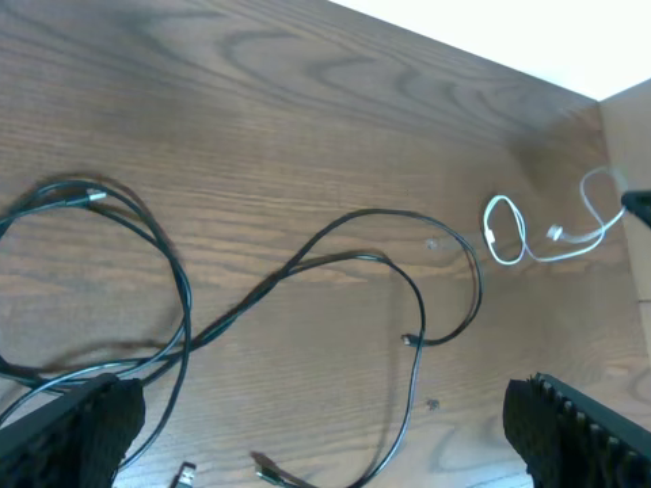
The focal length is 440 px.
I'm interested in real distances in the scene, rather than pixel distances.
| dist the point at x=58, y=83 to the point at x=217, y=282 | 213 mm |
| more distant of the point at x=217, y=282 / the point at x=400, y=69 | the point at x=400, y=69 |
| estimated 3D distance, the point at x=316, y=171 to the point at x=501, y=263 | 317 mm |
